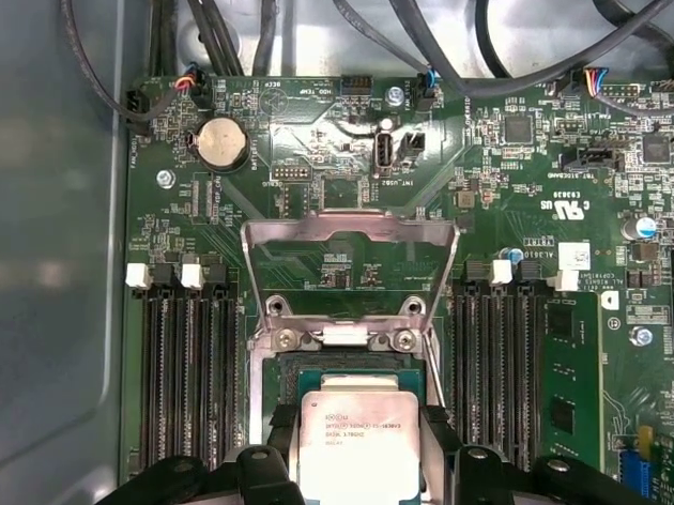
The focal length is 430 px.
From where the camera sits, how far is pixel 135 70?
180 millimetres

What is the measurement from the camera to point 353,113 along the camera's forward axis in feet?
0.58

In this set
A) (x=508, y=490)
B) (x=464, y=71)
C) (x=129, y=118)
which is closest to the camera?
(x=508, y=490)

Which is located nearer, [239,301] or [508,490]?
[508,490]

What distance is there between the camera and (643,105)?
0.18 metres

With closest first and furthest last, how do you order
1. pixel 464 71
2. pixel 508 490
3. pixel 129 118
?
pixel 508 490, pixel 129 118, pixel 464 71

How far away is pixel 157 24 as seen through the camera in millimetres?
192

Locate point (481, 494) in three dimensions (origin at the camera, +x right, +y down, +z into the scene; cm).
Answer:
(3.1, 5.2, 8.9)

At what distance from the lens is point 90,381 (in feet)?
0.50

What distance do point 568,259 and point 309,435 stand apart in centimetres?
12.5

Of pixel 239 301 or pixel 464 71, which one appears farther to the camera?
pixel 464 71

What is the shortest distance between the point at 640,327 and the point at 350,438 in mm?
126

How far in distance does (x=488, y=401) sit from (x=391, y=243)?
74 mm

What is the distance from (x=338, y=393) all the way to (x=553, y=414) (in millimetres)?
81

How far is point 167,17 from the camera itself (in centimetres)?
19.3

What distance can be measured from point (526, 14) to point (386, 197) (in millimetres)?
111

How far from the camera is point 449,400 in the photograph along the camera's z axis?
0.17 meters

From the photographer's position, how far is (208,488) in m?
0.10

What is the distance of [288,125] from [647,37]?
6.11 inches

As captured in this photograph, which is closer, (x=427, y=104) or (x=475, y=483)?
(x=475, y=483)

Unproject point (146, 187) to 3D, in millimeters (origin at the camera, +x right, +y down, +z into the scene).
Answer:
(-79, -27, 174)

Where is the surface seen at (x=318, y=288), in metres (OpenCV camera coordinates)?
(-0.008, 0.015, 0.172)

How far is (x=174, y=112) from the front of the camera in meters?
0.18
